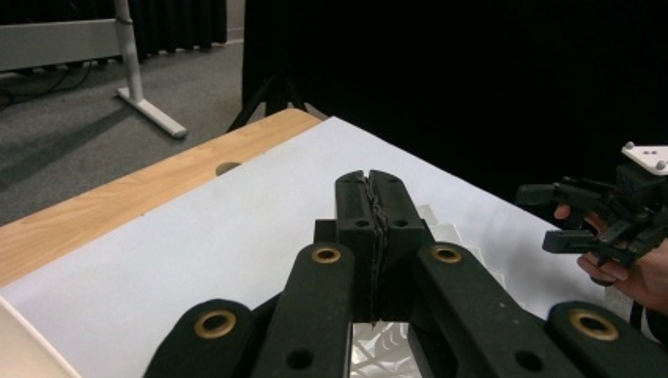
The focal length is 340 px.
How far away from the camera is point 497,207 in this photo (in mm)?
548

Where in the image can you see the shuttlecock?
(441, 230)

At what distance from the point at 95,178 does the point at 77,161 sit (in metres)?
0.136

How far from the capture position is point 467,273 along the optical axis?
68 millimetres

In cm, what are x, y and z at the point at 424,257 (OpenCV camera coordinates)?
(1.9, 1.5, 7.4)

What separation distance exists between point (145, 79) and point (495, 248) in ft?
6.761

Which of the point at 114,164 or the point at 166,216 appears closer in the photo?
the point at 166,216

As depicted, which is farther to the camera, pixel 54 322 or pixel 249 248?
pixel 249 248

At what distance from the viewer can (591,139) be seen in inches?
29.06

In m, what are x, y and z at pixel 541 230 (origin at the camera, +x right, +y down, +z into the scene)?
(0.318, 0.063, 0.523)

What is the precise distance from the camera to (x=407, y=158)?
61.0cm

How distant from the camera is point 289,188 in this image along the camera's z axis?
1.577 feet

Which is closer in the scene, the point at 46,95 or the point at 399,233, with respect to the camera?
the point at 399,233

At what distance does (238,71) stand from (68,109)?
0.996 m

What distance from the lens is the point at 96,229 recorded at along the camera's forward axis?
388 mm

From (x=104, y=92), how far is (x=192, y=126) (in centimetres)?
52.9

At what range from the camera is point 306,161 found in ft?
1.768

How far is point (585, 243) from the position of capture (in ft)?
1.100
